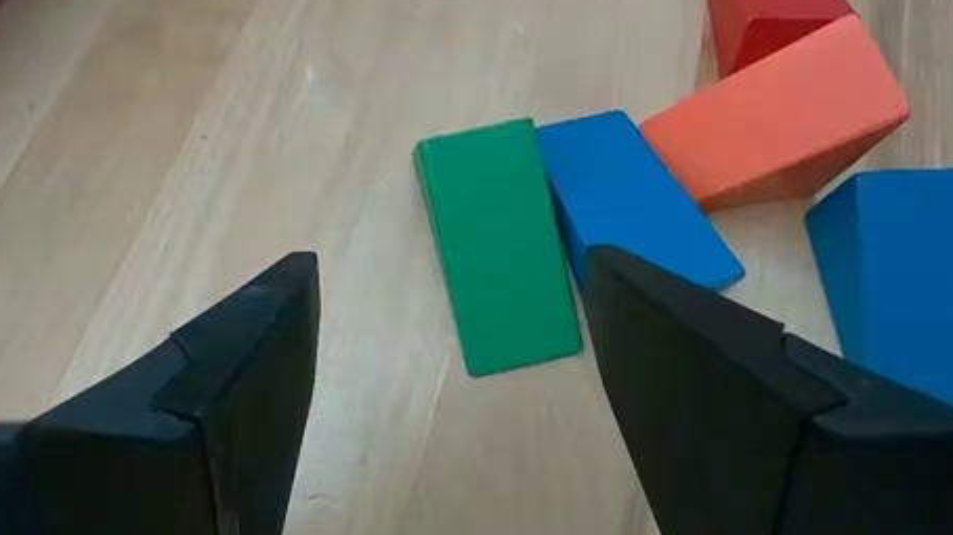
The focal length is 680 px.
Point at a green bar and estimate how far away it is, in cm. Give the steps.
Pixel: (481, 164)
Endpoints: (471, 130), (527, 363)
Span in pixels = sqrt((527 - 471)^2 + (363 - 130)^2) = 240 px
Physical span ≈ 6.0 cm
Distance from the camera = focal length * physical span / span in pixels = 680 * 6.0 / 240 = 17.0 cm
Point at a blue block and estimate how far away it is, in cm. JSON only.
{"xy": [901, 227], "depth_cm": 15.8}
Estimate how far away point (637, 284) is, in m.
0.088
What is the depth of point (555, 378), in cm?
16.7
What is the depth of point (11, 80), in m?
0.217
